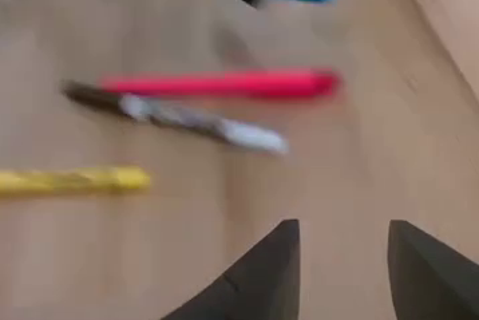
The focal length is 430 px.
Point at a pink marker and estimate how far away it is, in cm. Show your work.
Location: (288, 83)
Edge pixels: (103, 83), (336, 83)
Span in the image = 336 - 103 = 233 px
Actual span ≈ 13.7 cm
Depth = focal length * actual span / span in the image = 430 * 13.7 / 233 = 25.3 cm
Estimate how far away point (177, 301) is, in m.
0.172
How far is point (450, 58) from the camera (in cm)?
25.0
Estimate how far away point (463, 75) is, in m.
0.241
